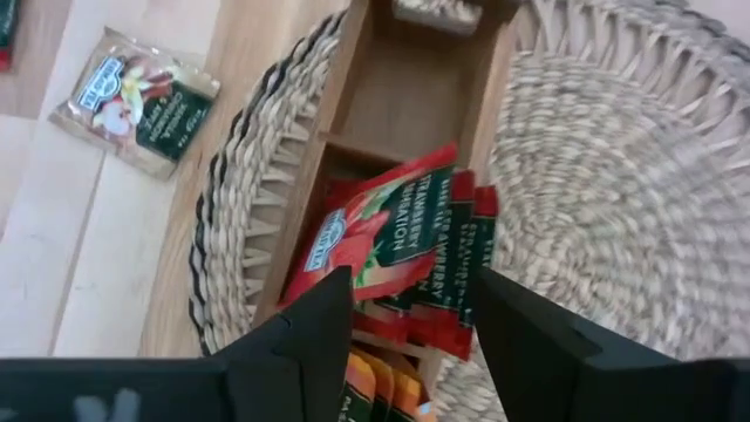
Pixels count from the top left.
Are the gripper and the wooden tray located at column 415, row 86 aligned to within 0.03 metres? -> No.
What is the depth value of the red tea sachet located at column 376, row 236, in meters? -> Roughly 0.142 metres.
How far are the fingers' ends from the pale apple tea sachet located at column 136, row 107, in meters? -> Roughly 0.196 metres.
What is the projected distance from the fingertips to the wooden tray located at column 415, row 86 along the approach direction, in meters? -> Roughly 0.131 metres.
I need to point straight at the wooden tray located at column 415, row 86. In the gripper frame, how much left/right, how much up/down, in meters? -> 0.012 metres right / 0.047 metres up.
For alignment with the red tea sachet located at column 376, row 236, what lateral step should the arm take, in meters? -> 0.010 metres left.
